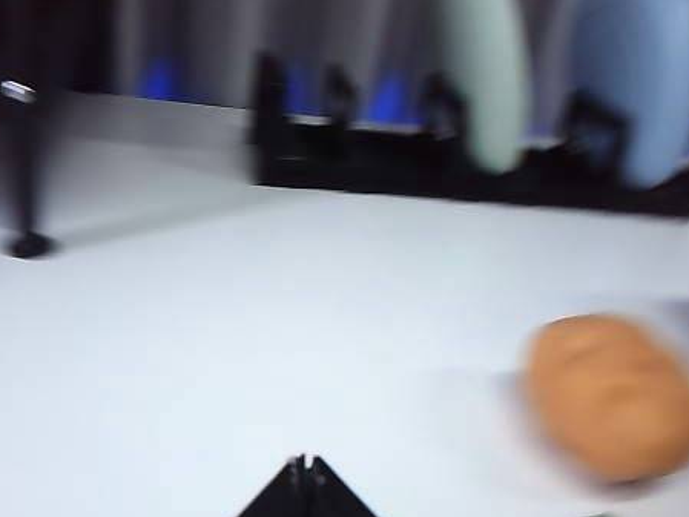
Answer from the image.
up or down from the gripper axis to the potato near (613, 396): down
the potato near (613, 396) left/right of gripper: right
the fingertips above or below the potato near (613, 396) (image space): below
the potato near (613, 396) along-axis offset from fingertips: 137 mm
